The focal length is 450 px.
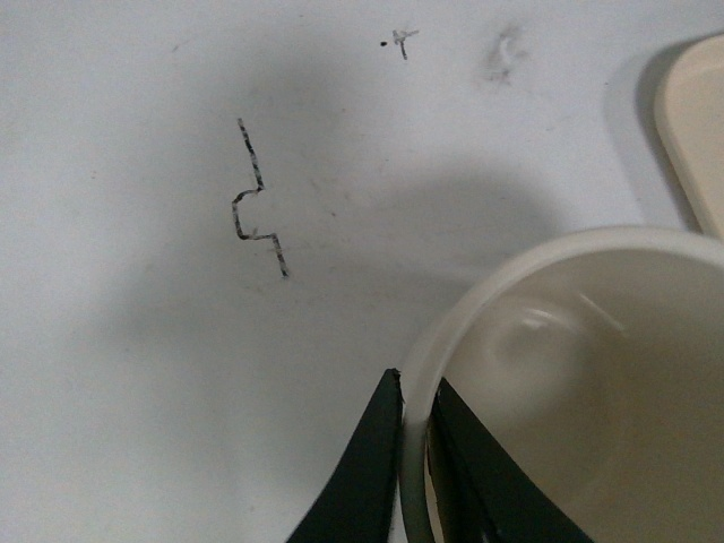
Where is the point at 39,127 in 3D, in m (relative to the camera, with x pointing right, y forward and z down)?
(-0.134, 0.186, -0.063)

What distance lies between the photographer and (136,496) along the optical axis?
0.523ft

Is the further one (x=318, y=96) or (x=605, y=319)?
(x=318, y=96)

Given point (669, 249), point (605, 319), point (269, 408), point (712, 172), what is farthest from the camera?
point (712, 172)

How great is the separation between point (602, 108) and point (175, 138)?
0.597 feet

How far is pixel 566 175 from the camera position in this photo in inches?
7.37

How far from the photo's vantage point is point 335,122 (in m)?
0.19

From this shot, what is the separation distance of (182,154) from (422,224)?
0.10m

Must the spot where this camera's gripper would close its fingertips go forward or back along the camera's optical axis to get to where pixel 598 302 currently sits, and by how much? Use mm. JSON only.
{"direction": "forward", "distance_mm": 34}

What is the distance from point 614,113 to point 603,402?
0.12 m

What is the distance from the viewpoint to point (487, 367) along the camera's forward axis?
0.16 m

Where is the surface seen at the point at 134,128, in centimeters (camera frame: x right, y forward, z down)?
(-9.5, 18.7, -6.2)

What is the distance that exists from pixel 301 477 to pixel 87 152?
15.5cm

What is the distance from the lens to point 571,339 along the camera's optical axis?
0.15 meters

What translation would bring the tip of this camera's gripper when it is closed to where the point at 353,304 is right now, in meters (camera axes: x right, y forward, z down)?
(-0.012, 0.073, -0.011)

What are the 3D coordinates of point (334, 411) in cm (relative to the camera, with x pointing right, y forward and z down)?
(-1.0, 16.7, 4.9)

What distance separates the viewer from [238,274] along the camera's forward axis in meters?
0.18

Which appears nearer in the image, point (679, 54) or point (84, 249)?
point (84, 249)

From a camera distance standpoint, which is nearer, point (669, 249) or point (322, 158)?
point (669, 249)

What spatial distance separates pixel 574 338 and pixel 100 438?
17.2cm

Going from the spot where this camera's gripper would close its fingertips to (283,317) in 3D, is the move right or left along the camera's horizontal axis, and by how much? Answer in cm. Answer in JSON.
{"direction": "left", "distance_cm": 3.9}

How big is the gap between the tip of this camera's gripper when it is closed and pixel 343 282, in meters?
0.08

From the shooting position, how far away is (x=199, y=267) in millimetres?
176

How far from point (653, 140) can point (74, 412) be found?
25.5 centimetres

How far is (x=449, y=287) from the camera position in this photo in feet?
0.58

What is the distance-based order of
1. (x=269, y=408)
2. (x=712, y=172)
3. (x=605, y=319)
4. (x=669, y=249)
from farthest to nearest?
(x=712, y=172) > (x=269, y=408) > (x=605, y=319) > (x=669, y=249)

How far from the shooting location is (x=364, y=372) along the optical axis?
6.68 inches
